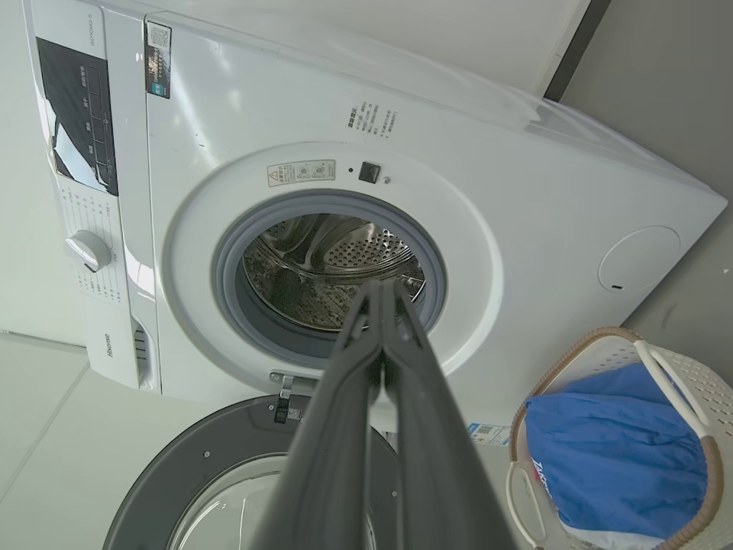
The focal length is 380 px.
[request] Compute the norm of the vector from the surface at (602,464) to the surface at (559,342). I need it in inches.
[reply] 7.6 in
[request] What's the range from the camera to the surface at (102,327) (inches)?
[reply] 23.7 in
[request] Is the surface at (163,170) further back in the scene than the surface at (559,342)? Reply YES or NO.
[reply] NO
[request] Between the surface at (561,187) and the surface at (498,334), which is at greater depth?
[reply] The surface at (498,334)
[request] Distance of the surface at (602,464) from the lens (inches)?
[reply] 18.3 in
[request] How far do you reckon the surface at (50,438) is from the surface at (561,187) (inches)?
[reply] 58.9 in
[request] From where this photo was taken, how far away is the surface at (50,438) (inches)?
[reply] 44.5 in
